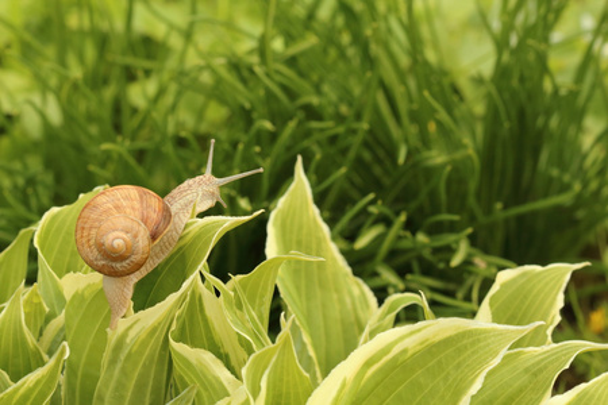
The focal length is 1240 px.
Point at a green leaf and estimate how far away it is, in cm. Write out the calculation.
Pixel: (318, 282)
Endpoints: (296, 164), (342, 358)
Span in pixels = √((342 − 296)² + (358 − 164)²) = 199 px
True span ≈ 9.1 cm
Distance = focal length × true span ÷ span in pixels = 1240 × 9.1 ÷ 199 = 56.7 cm
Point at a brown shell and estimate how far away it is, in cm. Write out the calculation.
Pixel: (120, 228)
Endpoints: (84, 259), (160, 197)
Span in pixels = √((160 − 84)² + (259 − 197)²) = 98 px
True span ≈ 3.6 cm
Distance = focal length × true span ÷ span in pixels = 1240 × 3.6 ÷ 98 = 45.6 cm
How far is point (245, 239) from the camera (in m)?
0.686
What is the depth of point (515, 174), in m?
0.749
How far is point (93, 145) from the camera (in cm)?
74.3
